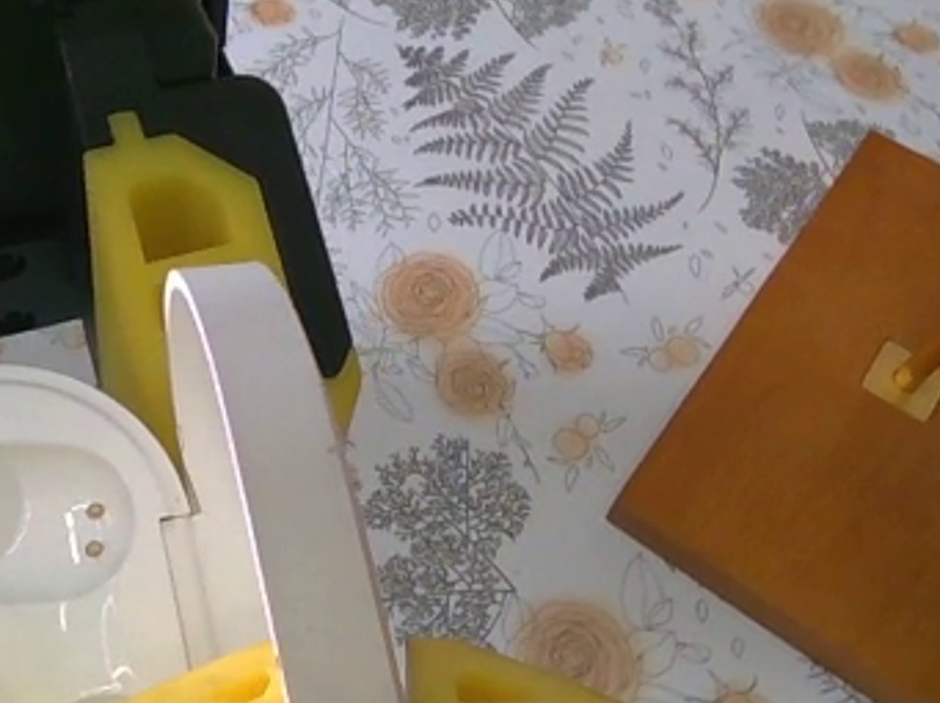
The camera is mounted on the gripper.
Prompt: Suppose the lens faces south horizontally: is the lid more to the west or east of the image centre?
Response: East.

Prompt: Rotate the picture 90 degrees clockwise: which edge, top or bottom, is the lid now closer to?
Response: Top.

